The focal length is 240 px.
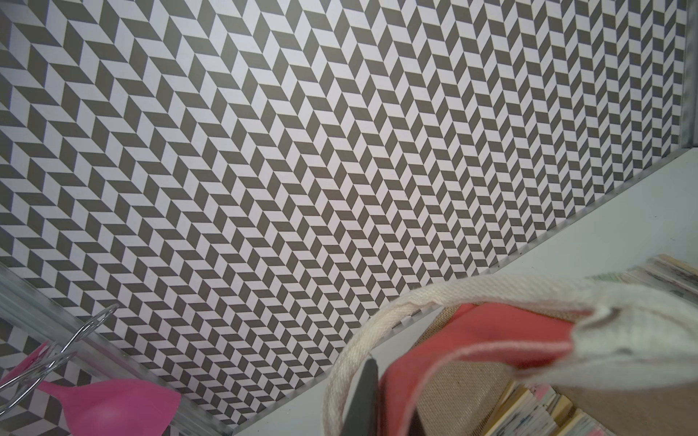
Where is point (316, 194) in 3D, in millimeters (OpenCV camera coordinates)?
(-79, -54, 394)

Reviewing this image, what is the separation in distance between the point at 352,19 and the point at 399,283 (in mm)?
408

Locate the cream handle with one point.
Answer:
(378, 325)

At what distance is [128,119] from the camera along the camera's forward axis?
1.017ft

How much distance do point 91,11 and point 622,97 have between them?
0.809 metres

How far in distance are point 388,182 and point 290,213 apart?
17.0 centimetres

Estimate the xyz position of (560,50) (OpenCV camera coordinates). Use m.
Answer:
(0.322, -0.281, 0.403)

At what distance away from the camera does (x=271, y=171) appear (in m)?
0.368

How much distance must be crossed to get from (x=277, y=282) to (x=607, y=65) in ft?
2.245

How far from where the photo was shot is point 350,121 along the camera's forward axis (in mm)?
370

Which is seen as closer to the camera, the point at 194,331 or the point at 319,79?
the point at 319,79

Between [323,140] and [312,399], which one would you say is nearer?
[323,140]

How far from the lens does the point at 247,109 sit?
1.097ft

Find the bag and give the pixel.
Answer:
(453, 351)

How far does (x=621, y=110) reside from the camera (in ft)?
1.533

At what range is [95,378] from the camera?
0.380m

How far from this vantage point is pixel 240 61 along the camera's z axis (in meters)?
0.316

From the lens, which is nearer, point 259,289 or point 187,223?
point 187,223

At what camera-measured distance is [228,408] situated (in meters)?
0.494
